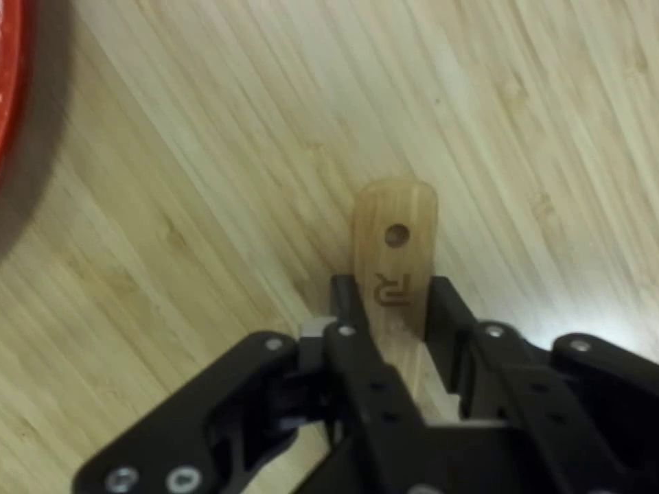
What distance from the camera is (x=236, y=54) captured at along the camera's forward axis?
0.154 meters

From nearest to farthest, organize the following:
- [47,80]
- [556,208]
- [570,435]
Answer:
[570,435] → [47,80] → [556,208]

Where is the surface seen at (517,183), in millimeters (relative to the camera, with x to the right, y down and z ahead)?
(63, -21, 171)

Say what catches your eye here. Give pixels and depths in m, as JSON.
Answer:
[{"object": "wooden spatula", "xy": [395, 205], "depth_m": 0.157}]

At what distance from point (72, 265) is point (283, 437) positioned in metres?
0.101

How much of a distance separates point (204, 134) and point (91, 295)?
7.1cm

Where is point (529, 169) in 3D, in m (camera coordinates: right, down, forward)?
(0.066, -0.026, 0.170)

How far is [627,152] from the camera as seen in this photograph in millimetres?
170

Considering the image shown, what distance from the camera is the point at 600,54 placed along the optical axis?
6.30 inches

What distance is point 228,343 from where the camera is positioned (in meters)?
0.183

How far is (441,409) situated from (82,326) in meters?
0.138

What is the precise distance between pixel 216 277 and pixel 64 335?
6.1cm

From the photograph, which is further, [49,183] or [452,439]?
[49,183]

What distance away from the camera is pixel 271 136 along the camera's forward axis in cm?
16.2

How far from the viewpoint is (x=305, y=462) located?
201 mm

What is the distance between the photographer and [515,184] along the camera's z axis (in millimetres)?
171

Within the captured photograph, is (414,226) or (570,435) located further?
(414,226)

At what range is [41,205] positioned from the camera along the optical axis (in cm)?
16.4
